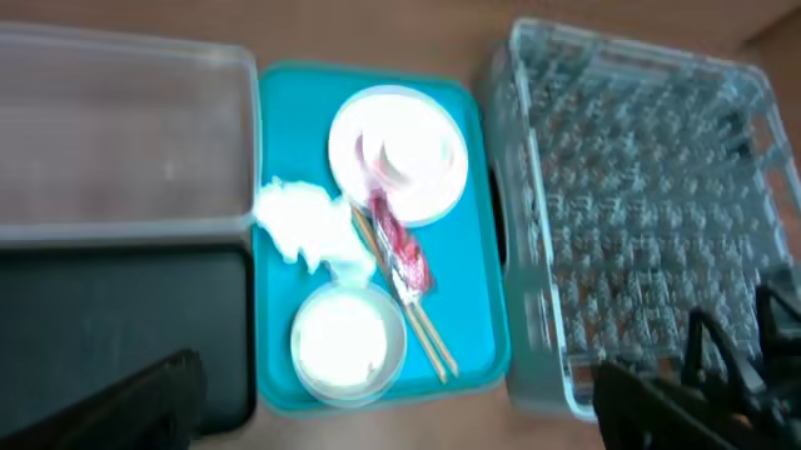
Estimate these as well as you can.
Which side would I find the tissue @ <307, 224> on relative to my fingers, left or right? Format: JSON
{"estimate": "left"}

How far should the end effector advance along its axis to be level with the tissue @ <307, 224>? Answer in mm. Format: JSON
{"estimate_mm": 318}

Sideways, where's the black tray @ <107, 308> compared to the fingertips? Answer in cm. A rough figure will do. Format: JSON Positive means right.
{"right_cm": -29}

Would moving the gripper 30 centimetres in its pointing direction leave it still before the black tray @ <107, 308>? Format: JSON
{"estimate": false}

